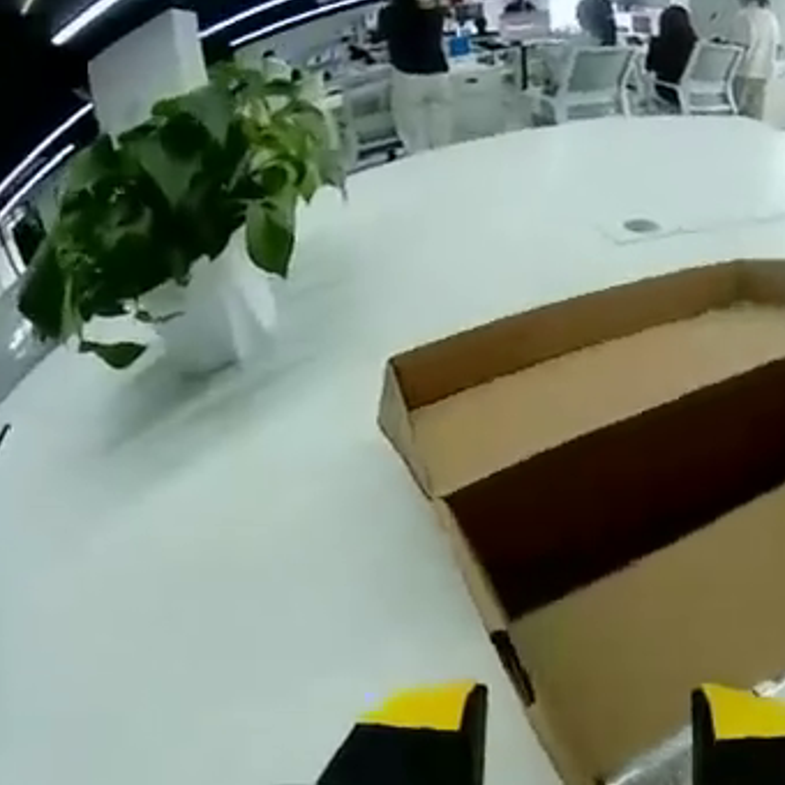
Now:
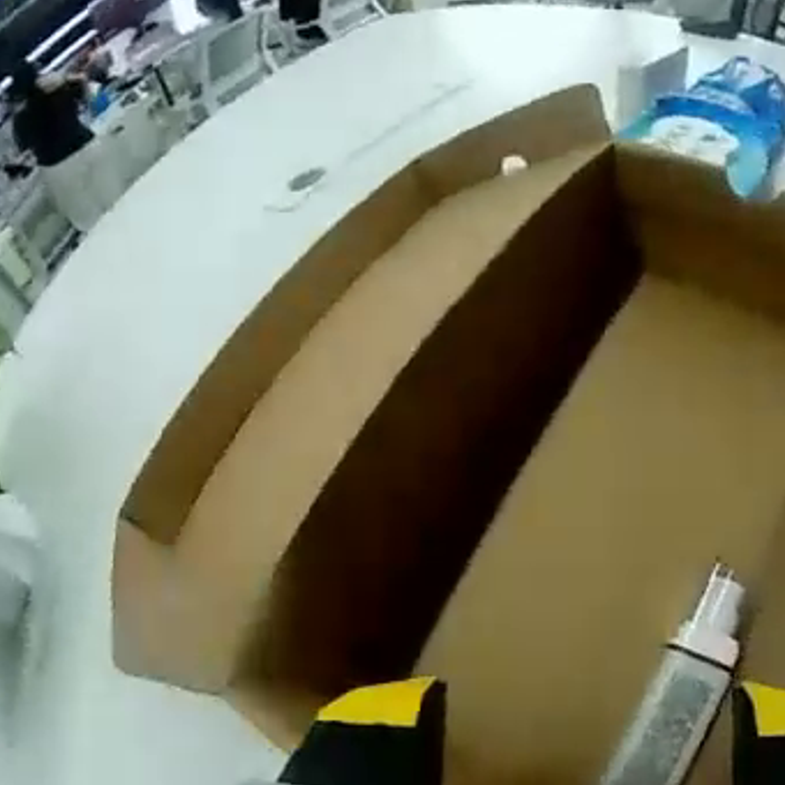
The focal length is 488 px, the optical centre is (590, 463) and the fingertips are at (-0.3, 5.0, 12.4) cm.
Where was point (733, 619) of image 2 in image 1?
out of view
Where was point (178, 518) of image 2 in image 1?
[426, 399]
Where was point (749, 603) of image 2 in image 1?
out of view
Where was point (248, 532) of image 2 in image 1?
[477, 440]
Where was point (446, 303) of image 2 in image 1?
[707, 380]
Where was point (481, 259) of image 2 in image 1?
[751, 362]
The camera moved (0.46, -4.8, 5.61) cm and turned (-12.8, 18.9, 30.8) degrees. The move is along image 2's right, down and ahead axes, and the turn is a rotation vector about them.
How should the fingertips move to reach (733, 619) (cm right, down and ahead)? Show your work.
Same point in image 1: out of view, so can't triangulate
Estimated depth ≈ 18.4 cm
Right of the camera ≈ 5.7 cm
Down from the camera ≈ 6.3 cm
From the fingertips = (right, down, depth) - fingertips = (5.7, 6.3, 18.4) - (-0.3, 5.0, 12.4) = (6.0, 1.3, 6.0) cm
Between the fingers? no
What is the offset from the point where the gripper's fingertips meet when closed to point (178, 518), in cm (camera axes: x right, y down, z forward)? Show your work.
Same point in image 1: (426, 399)
Lens distortion: too large to triangulate
Estimated depth ≈ 19.9 cm
Right of the camera ≈ -23.1 cm
Down from the camera ≈ 3.0 cm
From the fingertips = (right, down, depth) - fingertips = (-23.1, 3.0, 19.9) - (-0.3, 5.0, 12.4) = (-22.8, -2.0, 7.5) cm
Between the fingers? no
